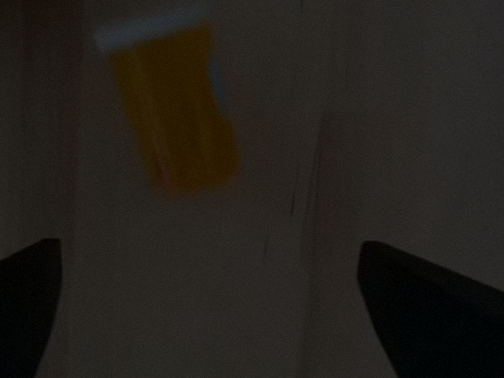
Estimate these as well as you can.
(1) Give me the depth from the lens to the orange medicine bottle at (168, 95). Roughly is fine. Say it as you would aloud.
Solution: Nineteen centimetres
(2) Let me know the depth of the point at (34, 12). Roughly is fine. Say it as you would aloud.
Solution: Nineteen centimetres
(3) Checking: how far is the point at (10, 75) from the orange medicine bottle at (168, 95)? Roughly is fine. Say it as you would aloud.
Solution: Eight centimetres
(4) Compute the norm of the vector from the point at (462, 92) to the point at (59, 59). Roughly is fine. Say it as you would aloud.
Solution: Eighteen centimetres
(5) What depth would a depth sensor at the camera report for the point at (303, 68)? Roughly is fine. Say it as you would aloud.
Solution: Twenty-one centimetres
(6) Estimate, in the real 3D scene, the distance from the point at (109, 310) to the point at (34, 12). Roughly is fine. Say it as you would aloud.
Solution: Fourteen centimetres
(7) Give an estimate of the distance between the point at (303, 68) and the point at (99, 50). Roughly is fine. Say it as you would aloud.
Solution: Nine centimetres
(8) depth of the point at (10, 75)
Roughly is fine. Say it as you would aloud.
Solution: Nineteen centimetres
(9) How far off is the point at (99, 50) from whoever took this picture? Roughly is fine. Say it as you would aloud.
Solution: Twenty centimetres
